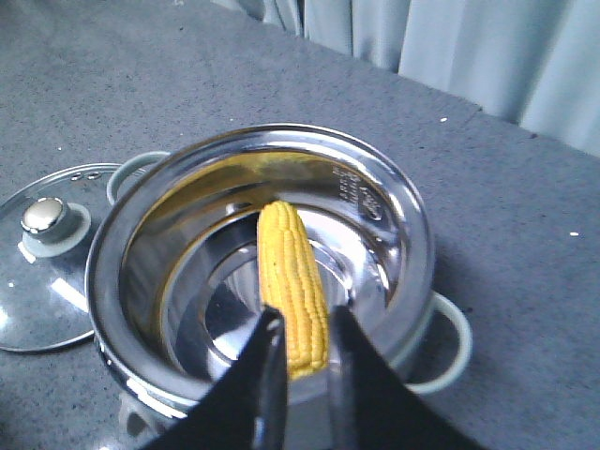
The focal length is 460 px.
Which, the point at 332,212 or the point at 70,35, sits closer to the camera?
the point at 332,212

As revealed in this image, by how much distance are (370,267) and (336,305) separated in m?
0.043

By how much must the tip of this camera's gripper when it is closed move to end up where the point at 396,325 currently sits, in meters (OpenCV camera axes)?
(0.054, 0.034, 0.155)

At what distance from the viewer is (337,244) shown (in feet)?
1.324

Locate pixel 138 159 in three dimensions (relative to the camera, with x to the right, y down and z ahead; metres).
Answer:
(-0.143, -0.048, 0.399)

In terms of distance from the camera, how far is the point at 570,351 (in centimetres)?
38.4

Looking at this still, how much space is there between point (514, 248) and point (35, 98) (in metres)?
0.679

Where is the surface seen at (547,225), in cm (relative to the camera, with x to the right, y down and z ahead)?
(24.4, 1.0, 46.4)

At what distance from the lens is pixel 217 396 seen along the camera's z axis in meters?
0.078

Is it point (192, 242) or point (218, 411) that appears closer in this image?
point (218, 411)

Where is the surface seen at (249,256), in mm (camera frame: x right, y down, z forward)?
(-50, 38, 425)

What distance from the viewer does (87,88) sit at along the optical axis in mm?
689

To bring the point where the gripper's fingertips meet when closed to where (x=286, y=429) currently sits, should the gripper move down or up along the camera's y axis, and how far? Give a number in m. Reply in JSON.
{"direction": "down", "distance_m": 0.094}

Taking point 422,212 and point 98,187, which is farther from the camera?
point 98,187

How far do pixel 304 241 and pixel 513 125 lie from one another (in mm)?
339

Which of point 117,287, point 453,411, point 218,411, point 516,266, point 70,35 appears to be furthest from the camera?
point 70,35

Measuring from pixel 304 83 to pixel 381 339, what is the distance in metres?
0.459

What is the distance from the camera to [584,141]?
514mm

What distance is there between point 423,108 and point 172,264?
0.376m

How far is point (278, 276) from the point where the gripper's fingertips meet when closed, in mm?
223

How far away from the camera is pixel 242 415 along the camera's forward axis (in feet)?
0.234

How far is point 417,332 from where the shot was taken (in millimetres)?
273

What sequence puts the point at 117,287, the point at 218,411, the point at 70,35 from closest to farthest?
1. the point at 218,411
2. the point at 117,287
3. the point at 70,35

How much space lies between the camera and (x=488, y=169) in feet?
1.694

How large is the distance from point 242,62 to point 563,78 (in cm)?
42.8

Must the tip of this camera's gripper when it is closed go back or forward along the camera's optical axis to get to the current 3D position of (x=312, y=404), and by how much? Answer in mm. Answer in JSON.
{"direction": "forward", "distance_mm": 133}

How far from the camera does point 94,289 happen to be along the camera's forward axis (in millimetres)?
302
